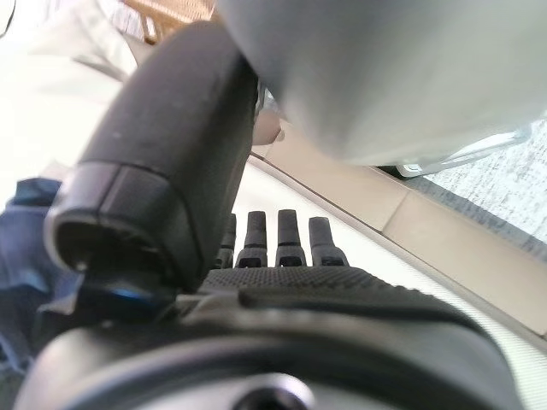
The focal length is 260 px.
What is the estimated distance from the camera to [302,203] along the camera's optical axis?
0.388 meters

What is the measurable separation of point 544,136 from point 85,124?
0.786 metres

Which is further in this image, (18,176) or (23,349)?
(18,176)

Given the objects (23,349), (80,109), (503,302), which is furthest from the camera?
(80,109)

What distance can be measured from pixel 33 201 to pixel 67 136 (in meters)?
0.159

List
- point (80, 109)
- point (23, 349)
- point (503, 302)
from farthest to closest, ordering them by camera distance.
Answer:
1. point (80, 109)
2. point (503, 302)
3. point (23, 349)

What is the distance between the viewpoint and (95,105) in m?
0.458

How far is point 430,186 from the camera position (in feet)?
1.701

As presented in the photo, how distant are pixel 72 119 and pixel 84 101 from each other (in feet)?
0.175

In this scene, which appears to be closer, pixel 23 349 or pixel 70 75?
pixel 23 349

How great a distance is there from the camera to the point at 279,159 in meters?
0.440

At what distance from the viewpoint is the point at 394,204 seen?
358mm

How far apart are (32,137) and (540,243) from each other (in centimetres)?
89.1

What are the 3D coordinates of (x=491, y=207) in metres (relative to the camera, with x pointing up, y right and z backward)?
(-0.009, 0.449, -0.484)

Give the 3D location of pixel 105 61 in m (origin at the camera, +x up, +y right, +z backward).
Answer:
(0.320, -0.330, -0.581)

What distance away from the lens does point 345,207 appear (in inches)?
14.87

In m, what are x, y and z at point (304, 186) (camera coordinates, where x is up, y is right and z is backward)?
(0.027, 0.082, -0.405)

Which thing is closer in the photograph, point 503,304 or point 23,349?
point 23,349

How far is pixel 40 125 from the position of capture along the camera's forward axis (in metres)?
0.418

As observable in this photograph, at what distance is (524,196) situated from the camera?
0.463m

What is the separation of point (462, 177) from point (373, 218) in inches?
10.94

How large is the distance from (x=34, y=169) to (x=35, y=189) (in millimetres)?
117

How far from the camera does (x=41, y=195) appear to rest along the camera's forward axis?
296 millimetres
